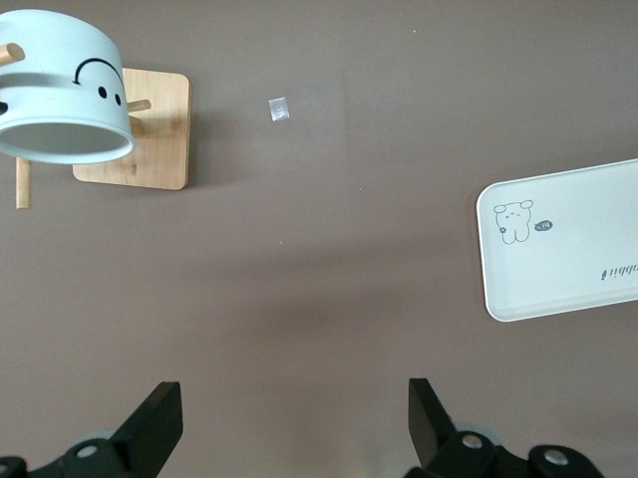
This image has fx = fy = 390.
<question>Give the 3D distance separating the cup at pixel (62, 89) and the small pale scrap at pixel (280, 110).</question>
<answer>31.7 cm</answer>
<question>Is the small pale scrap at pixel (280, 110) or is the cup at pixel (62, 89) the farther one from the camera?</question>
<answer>the small pale scrap</answer>
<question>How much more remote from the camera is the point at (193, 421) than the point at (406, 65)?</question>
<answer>9.0 cm</answer>
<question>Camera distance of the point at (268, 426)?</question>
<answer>63.3 cm</answer>
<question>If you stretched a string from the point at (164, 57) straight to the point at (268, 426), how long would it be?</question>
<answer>58.5 cm</answer>
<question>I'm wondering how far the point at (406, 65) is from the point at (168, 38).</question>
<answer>33.1 cm</answer>
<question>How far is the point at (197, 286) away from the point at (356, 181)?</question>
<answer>28.7 cm</answer>
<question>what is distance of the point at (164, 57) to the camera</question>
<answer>53.2 cm</answer>
